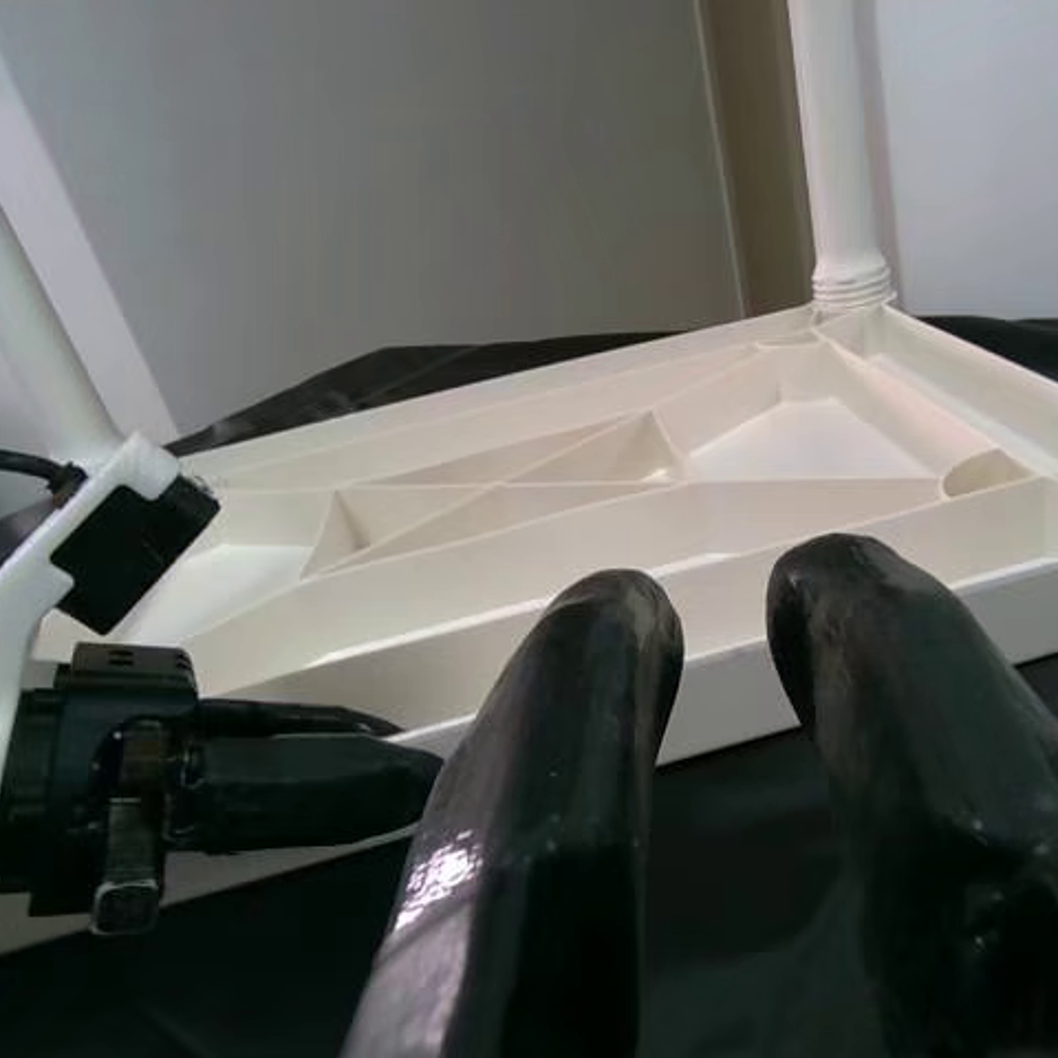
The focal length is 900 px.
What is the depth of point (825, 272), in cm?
50.7
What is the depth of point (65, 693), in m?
0.20
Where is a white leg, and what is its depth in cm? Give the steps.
Position in the image: (851, 265)
Endpoints: (806, 156), (868, 150)
Size in the image = √((868 − 806)² + (156 − 150)²) = 62 px
Actual size ≈ 3.3 cm
Depth = focal length × actual size / size in the image = 900 × 3.3 / 62 = 47.9 cm
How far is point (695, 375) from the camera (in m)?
0.48
